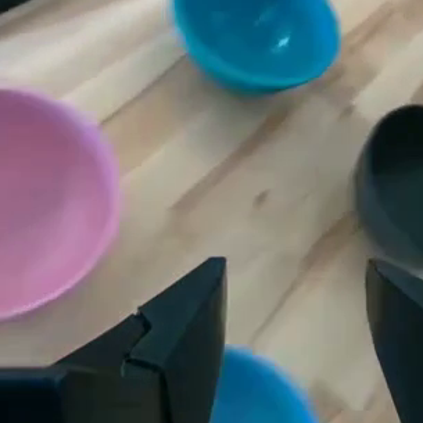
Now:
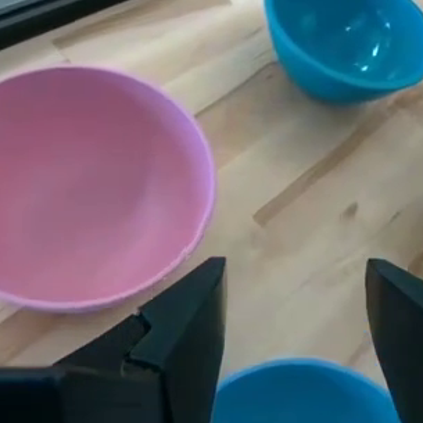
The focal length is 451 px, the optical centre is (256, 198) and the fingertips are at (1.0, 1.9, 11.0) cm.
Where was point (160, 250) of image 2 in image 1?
[75, 256]
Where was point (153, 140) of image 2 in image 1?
[65, 151]
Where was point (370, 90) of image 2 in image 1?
[275, 88]
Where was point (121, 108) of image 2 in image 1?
[32, 123]
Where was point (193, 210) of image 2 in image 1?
[103, 217]
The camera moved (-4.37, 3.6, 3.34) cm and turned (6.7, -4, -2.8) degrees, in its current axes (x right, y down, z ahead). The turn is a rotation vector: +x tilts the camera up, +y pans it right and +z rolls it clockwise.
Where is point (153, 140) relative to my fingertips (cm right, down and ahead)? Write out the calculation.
Match in image 1: (65, 151)
Lens distortion: small
Without the rotation = (65, 151) rotated by (-6.7, 4, 2.8) degrees = (103, 196)
Shift in y = 196 − 140 = 56 px
Pixels from centre = 196 − 198 = -2 px
Depth = (focal length × move down − pixels from centre × move ahead) / shift = (451 × 3.6 − (-2) × 3.34) / 56 = (1623.6 − (-6.68)) / 56 = 1630.28 / 56 = 29.1 cm
Right of the camera = (x − centre x) × depth / focal length = (153 − 256) × 29.1 / 451 = -6.6 cm
Down from the camera = (y − centre y) × depth / focal length = (140 − 198) × 29.1 / 451 = -3.7 cm
Offset = (right, down, depth) − fingertips = (-6.6, -3.7, 29.1) − (1.0, 1.9, 11.0) = (-7.6, -5.6, 18.1) cm
Would closing now pinch that exact spot? no
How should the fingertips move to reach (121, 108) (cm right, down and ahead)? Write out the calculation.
Match in image 1: (32, 123)
Lens distortion: small
Without the rotation = (32, 123) rotated by (-6.7, 4, 2.8) degrees = (75, 168)
Shift in y = 168 − 108 = 60 px
Pixels from centre = 168 − 198 = -30 px
Depth = (focal length × move down − pixels from centre × move ahead) / shift = (451 × 3.6 − (-30) × 3.34) / 60 = (1623.6 − (-100.2)) / 60 = 1723.8 / 60 = 28.7 cm
Right of the camera = (x − centre x) × depth / focal length = (121 − 256) × 28.7 / 451 = -8.6 cm
Down from the camera = (y − centre y) × depth / focal length = (108 − 198) × 28.7 / 451 = -5.7 cm
Offset = (right, down, depth) − fingertips = (-8.6, -5.7, 28.7) − (1.0, 1.9, 11.0) = (-9.6, -7.6, 17.7) cm
Would closing now pinch that exact spot? no
